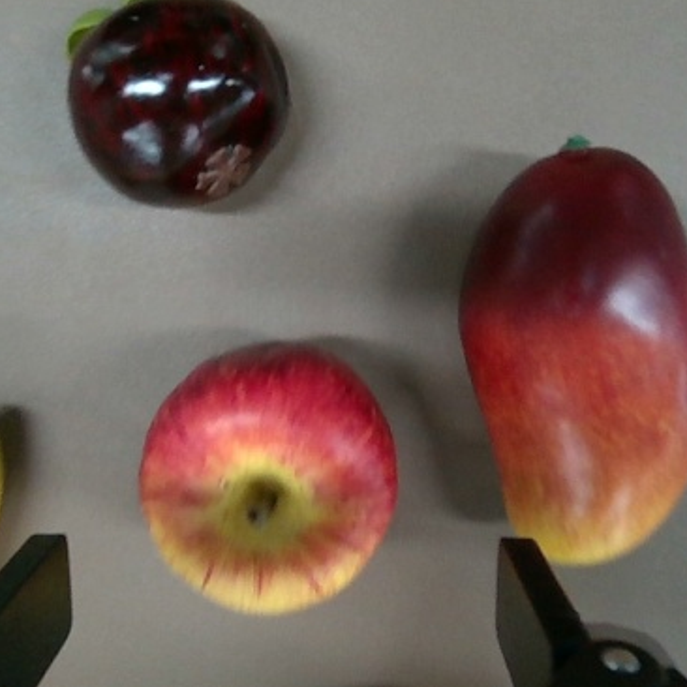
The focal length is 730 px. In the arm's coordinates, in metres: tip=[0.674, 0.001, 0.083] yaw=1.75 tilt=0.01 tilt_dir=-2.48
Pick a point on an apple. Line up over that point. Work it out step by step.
Apple: at (271, 464)
Going straight down, the gripper lands at: (289, 537)
Offset right in the picture ≈ -0.005 m
Offset up in the picture ≈ 0.019 m
Picture right, in the arm's axes = (cos(yaw), sin(yaw)) = (cos(1.75), sin(1.75)) = (-0.178, 0.984)
Picture up, in the arm's axes = (-sin(yaw), cos(yaw)) = (-0.984, -0.178)
Move = offset right · picture right + offset up · picture up = -0.005 · (-0.178, 0.984) + 0.019 · (-0.984, -0.178) = (-0.018, -0.008) m
Goal = tip + move = (0.674, 0.001) + (-0.018, -0.008) = (0.656, -0.007) m
Distance to move = √((-0.018)² + (-0.008)²) = 0.01970 m
Lined up to begin with (within 0.02 m)? 0.01970 < 0.02, so yes
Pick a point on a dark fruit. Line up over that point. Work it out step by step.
Dark fruit: at (179, 87)
Going straight down, the gripper lands at: (289, 537)
Offset right in the picture ≈ -0.026 m
Offset up in the picture ≈ 0.114 m
Picture right, in the arm's axes = (cos(yaw), sin(yaw)) = (cos(1.75), sin(1.75)) = (-0.178, 0.984)
Picture up, in the arm's axes = (-sin(yaw), cos(yaw)) = (-0.984, -0.178)
Move = offset right · picture right + offset up · picture up = -0.026 · (-0.178, 0.984) + 0.114 · (-0.984, -0.178) = (-0.108, -0.046) m
Goal = tip + move = (0.674, 0.001) + (-0.108, -0.046) = (0.566, -0.045) m
Distance to move = √((-0.108)² + (-0.046)²) = 0.117 m
Lined up to begin with (within 0.02 m)? 0.117 ≥ 0.02, so no
